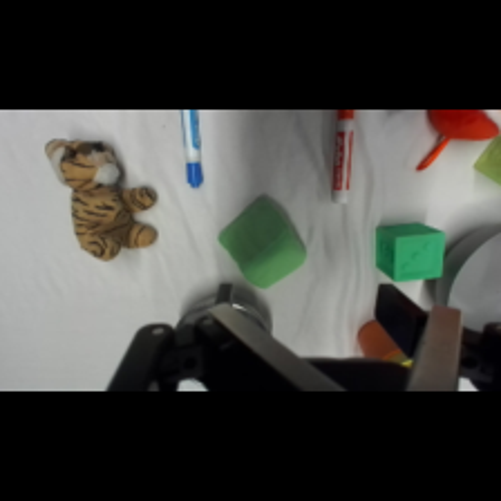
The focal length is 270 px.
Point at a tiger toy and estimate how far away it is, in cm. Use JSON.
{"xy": [101, 197], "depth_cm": 30.3}
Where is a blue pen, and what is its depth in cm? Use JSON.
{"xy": [193, 148], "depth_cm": 31.5}
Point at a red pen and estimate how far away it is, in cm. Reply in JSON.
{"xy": [341, 155], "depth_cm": 31.2}
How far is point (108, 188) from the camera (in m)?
0.308
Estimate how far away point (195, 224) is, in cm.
35.4
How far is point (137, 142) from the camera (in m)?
0.324
